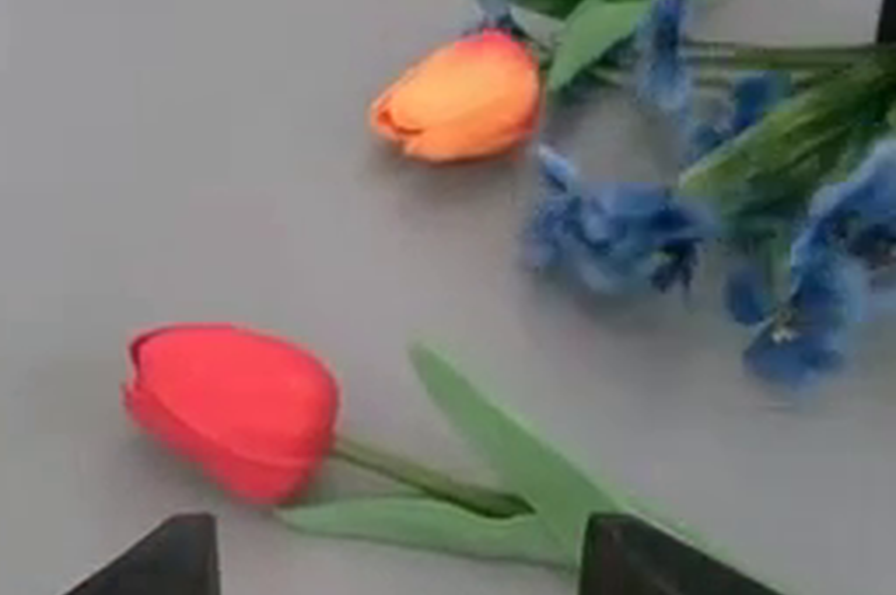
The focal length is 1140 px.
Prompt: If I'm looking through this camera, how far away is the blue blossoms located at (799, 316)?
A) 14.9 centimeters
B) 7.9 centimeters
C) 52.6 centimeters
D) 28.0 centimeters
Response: D) 28.0 centimeters

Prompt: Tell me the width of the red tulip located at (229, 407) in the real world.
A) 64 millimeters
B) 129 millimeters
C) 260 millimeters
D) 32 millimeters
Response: D) 32 millimeters

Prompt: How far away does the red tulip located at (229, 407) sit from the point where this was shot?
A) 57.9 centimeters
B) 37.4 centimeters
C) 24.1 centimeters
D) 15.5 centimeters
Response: C) 24.1 centimeters

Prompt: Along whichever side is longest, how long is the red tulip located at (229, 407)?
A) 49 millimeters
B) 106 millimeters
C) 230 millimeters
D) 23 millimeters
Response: A) 49 millimeters

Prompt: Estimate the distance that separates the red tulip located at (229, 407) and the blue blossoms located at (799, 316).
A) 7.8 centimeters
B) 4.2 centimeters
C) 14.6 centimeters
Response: C) 14.6 centimeters

